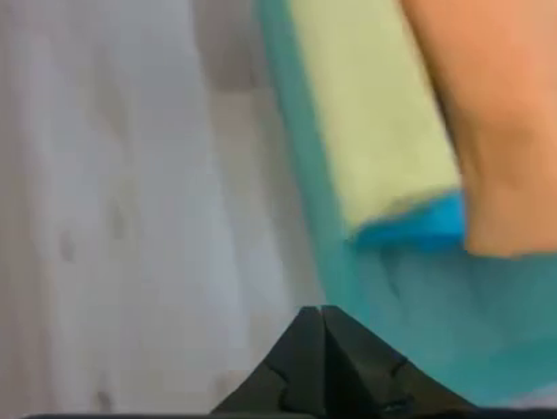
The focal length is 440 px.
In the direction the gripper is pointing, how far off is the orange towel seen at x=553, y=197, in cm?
10.6 cm.
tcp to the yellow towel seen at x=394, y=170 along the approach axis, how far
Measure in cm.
8.7 cm.
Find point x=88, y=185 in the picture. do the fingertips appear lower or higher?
Lower.
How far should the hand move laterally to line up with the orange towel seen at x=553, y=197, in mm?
Right: 122 mm.
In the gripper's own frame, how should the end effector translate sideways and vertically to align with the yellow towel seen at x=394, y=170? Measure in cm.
Right: 4.0 cm and up: 2.1 cm.
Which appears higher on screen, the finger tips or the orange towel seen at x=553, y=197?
The orange towel seen at x=553, y=197.
